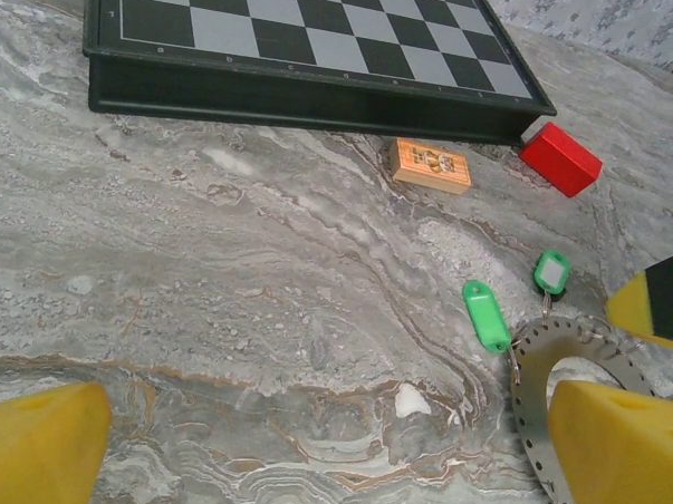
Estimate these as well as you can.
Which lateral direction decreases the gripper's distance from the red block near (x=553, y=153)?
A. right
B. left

A. right

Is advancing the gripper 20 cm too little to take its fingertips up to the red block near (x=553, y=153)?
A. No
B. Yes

B. Yes

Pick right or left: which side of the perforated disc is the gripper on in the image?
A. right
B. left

B. left

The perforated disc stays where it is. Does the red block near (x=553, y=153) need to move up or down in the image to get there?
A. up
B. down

B. down

